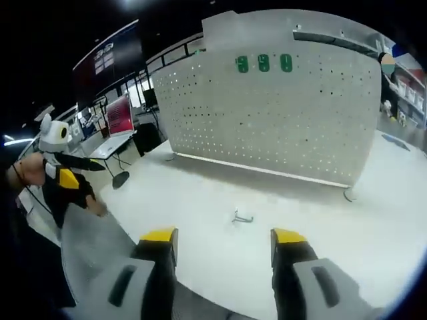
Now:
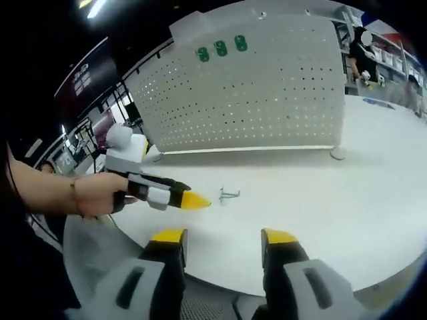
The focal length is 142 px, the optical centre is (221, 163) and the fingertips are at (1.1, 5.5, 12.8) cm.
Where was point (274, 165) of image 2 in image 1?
[286, 193]
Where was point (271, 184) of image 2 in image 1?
[283, 215]
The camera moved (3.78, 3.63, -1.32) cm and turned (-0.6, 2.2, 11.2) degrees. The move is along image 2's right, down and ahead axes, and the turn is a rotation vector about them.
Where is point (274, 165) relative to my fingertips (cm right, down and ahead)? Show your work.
In image 1: (286, 193)
Lens distortion: too large to triangulate
Depth ≈ 35.3 cm
Right of the camera ≈ 13.8 cm
Down from the camera ≈ 0.5 cm
From the fingertips = (right, down, depth) - fingertips = (13.8, 0.5, 35.3) - (1.1, 5.5, 12.8) = (12.7, -5.0, 22.5) cm
Between the fingers? no
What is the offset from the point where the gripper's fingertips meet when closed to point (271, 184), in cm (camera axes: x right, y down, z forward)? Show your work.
In image 1: (283, 215)
Lens distortion: too large to triangulate
Depth ≈ 30.8 cm
Right of the camera ≈ 11.5 cm
Down from the camera ≈ 4.7 cm
From the fingertips = (right, down, depth) - fingertips = (11.5, 4.7, 30.8) - (1.1, 5.5, 12.8) = (10.4, -0.8, 18.0) cm
Between the fingers? no
